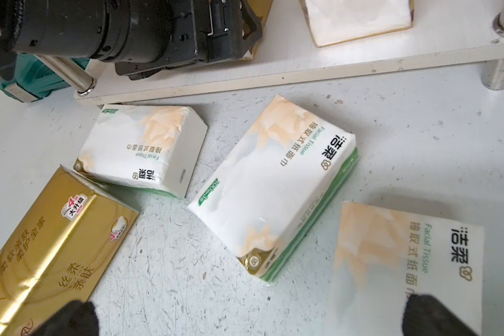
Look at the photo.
Estimate, in the real 3D scene, the distance from the gold tissue pack located at (45, 271) to the white tissue box located at (269, 191). Use inches. Digits only.
8.9
The white tissue pack located at (141, 147) — how wide is it in reality (inches)? Digits only.
3.5
The white tissue pack located at (141, 147): how long (inches)? Digits only.
5.4
how wide the white tissue box located at (269, 191) is (inches)? Digits only.
5.2
In terms of distance to the camera, which is greater: the white tissue pack located at (141, 147) or the white tissue box located at (269, 191)?
white tissue pack
